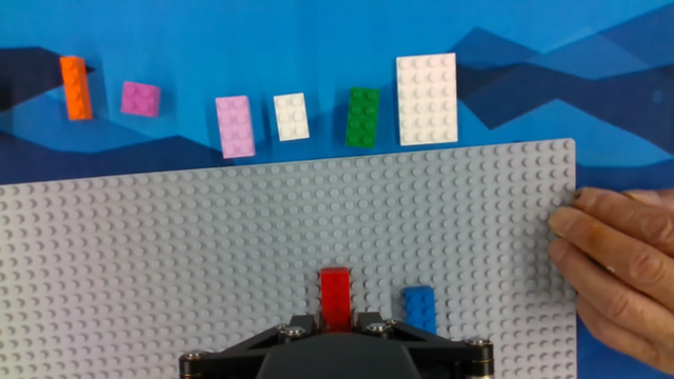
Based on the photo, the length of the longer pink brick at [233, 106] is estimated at 3.2 centimetres.
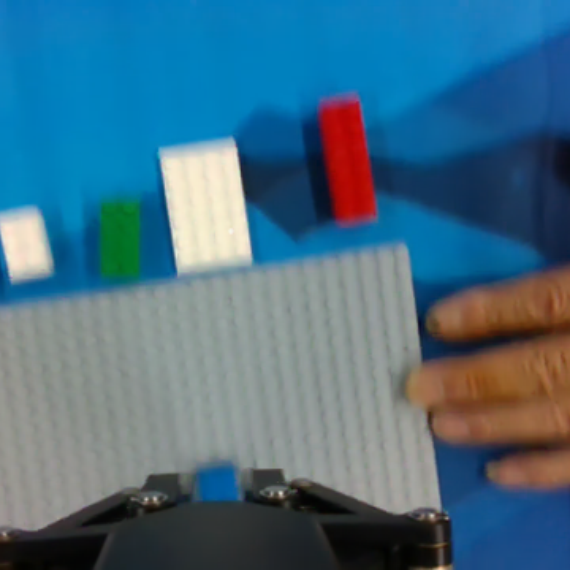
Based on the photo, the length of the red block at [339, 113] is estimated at 5.2 centimetres.
